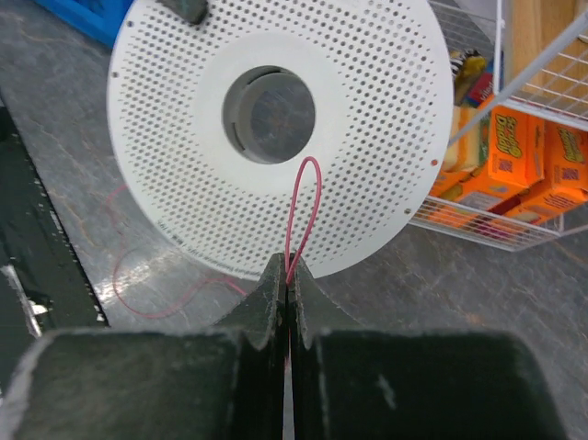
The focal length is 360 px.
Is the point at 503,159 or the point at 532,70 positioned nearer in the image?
the point at 532,70

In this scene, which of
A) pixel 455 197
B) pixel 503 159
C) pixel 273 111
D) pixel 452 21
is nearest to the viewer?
pixel 503 159

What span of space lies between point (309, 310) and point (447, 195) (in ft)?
1.213

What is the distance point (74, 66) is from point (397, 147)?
1.644 feet

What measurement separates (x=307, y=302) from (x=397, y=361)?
63 mm

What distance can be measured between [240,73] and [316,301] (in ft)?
0.492

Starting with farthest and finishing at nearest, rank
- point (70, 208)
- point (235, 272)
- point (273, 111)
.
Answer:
point (273, 111) → point (70, 208) → point (235, 272)

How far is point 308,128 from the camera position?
1.654 feet

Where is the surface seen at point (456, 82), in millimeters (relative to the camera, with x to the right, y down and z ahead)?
(232, -197, 510)

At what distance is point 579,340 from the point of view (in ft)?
1.477

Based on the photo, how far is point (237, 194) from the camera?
0.214 metres

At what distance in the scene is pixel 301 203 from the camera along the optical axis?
20.5 centimetres

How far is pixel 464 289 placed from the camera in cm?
45.4

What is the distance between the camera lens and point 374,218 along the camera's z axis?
0.202 meters

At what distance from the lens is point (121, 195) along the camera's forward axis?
17.46 inches

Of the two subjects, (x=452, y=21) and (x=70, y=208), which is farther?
(x=452, y=21)

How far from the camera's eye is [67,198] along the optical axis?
1.426 feet

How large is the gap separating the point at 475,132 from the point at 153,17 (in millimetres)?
317

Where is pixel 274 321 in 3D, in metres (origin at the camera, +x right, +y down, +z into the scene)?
(-0.004, 0.023, 0.082)

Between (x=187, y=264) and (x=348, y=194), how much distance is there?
0.282 metres

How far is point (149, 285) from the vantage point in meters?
0.413

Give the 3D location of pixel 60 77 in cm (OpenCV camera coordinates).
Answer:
(-32.1, -19.6, 48.7)
